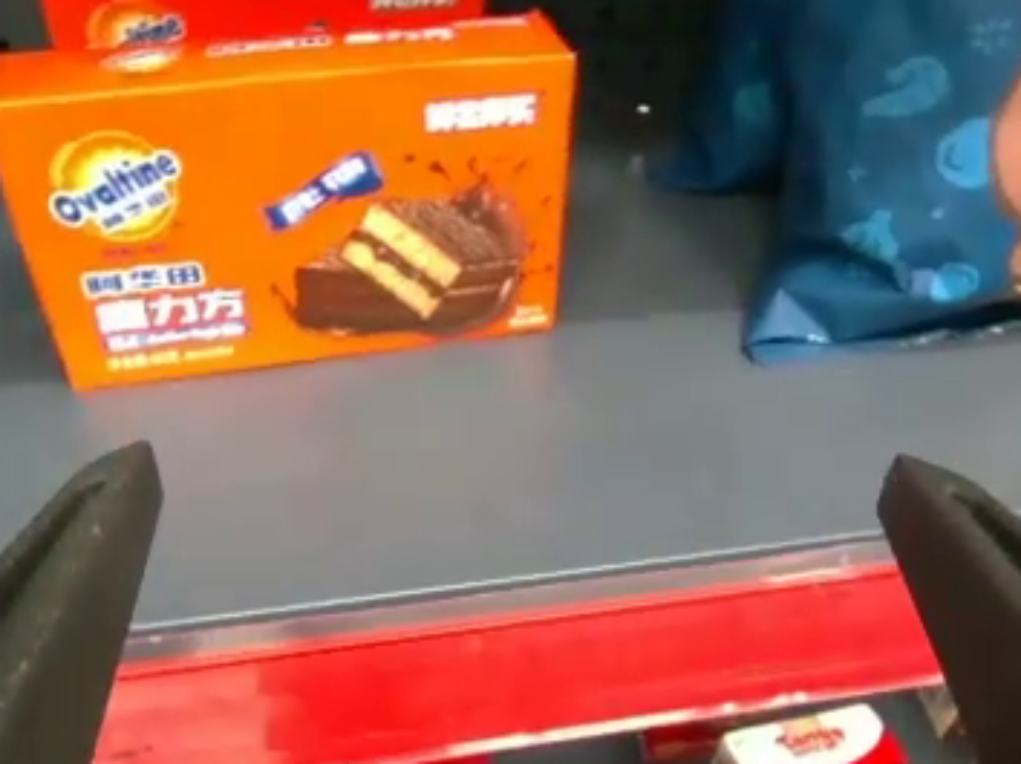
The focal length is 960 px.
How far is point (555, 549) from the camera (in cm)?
27.6
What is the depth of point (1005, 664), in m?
0.098
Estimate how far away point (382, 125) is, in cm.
29.3
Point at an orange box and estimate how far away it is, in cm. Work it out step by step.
Pixel: (286, 194)
Edges: (16, 224), (568, 181)
Size in the image = √((568 - 16)² + (224 - 181)²) = 554 px
Real size ≈ 17.5 cm
Distance from the camera = focal length × real size / size in the image = 960 × 17.5 / 554 = 30.3 cm
